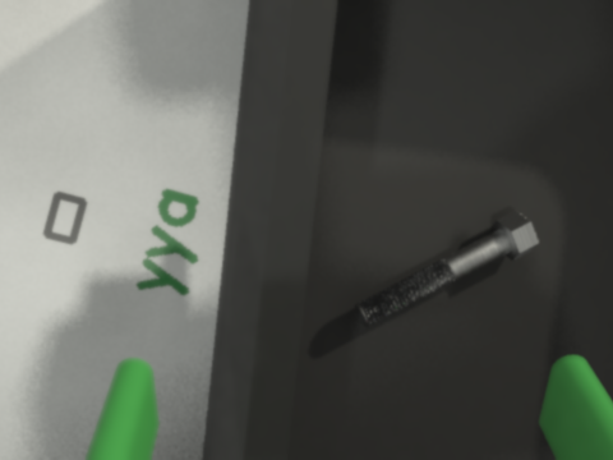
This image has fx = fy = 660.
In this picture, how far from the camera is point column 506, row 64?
6.2 inches.

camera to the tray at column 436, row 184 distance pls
6.1 inches.

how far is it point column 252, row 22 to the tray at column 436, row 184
2.2 inches.

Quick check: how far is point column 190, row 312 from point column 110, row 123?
1.7 inches.

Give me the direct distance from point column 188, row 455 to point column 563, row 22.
5.3 inches.

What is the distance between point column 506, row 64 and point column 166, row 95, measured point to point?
3.1 inches.

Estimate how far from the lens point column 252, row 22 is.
5.4 inches.

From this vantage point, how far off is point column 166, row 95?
5.6 inches.

